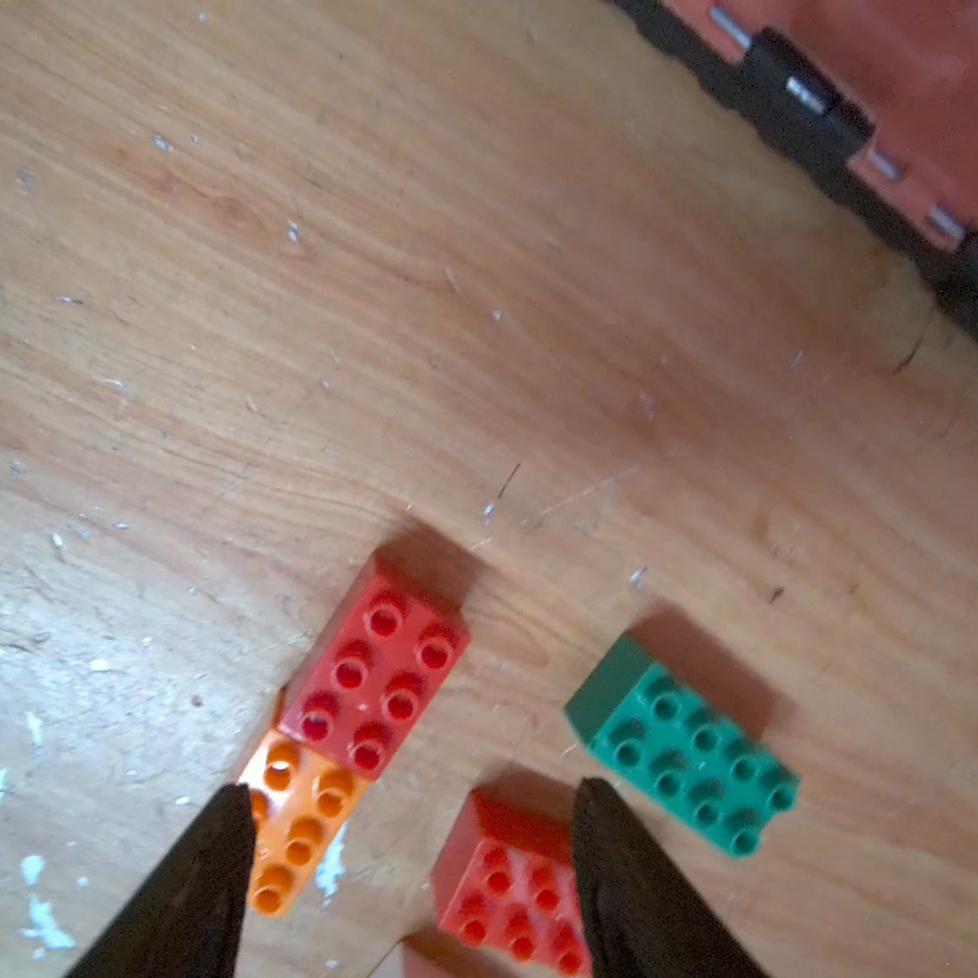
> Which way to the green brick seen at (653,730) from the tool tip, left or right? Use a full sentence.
From the hand's current position, the green brick seen at (653,730) is to the right.
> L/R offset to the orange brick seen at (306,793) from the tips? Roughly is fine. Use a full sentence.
Compared with the fingertips, the orange brick seen at (306,793) sits off to the side by 3 cm to the left.
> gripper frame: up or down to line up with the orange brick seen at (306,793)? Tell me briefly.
Go down.
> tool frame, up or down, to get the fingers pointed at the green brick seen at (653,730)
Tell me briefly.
It's down in the gripper's frame.
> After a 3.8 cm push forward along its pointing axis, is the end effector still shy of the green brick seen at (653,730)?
Yes.
